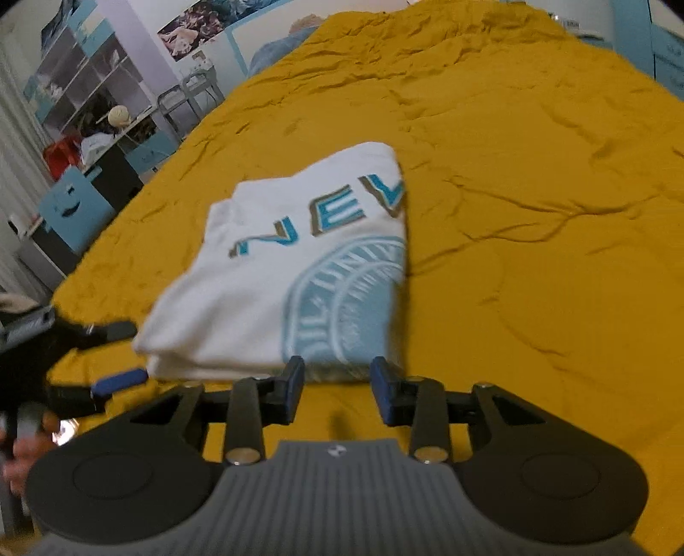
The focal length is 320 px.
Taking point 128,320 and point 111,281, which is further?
point 111,281

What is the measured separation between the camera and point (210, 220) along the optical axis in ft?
1.287

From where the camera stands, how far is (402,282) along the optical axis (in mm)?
243

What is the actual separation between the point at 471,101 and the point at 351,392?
19.68 inches

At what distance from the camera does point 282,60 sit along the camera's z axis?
1.064 m

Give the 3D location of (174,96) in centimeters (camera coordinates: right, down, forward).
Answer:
(-95.1, -111.7, 141.0)

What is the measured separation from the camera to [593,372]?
14.7cm

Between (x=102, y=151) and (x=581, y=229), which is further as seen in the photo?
(x=102, y=151)

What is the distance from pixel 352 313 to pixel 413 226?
0.426 ft

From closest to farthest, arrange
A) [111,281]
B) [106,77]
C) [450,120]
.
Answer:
[450,120], [111,281], [106,77]

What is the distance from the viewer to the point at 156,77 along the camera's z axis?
58.09 inches

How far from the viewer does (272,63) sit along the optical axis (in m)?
1.108

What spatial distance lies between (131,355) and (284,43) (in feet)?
4.713

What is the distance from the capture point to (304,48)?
104.5 cm

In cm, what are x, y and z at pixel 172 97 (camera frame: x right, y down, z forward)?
(-96.6, -111.5, 141.1)

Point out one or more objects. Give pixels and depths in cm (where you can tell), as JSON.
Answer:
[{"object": "mustard bedspread", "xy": [535, 180], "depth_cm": 27.4}, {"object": "metal rack", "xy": [188, 94], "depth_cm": 136.5}, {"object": "white shirt", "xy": [299, 265]}]

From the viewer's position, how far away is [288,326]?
23.0cm

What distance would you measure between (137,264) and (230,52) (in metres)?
1.744
